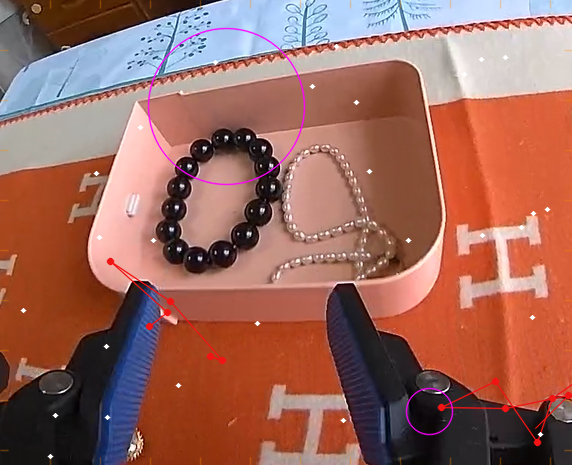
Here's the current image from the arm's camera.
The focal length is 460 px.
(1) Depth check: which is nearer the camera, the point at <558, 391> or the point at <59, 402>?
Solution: The point at <59, 402>
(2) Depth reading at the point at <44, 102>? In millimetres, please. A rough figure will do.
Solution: 477 mm
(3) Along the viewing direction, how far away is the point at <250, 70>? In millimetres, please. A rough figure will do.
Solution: 395 mm
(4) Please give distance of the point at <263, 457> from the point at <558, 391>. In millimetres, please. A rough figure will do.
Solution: 162 mm
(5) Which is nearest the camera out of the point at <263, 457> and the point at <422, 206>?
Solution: The point at <263, 457>
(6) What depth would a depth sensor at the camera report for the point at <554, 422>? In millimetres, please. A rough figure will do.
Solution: 70 mm
